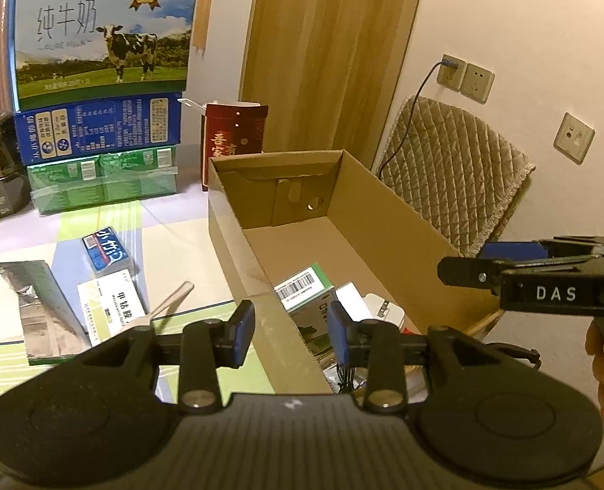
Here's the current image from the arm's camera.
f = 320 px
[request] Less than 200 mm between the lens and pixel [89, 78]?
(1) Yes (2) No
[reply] 2
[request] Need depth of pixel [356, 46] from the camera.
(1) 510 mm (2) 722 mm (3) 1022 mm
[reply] 2
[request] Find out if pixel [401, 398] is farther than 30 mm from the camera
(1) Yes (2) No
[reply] 1
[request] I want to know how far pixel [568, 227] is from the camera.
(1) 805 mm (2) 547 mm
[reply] 2
